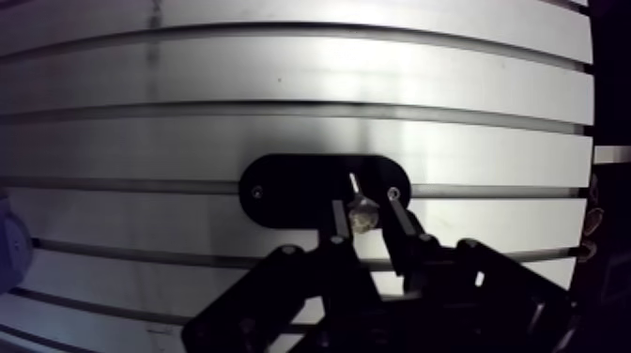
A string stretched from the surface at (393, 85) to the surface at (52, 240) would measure 0.279 metres.
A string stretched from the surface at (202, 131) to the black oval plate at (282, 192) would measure 0.063 metres.
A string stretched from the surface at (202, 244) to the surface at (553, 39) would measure 0.294 metres.
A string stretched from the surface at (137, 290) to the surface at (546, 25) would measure 0.360 metres.
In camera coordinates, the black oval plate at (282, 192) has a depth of 0.213 metres.
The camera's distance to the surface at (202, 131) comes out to 0.218 metres.
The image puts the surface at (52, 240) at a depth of 0.235 metres.
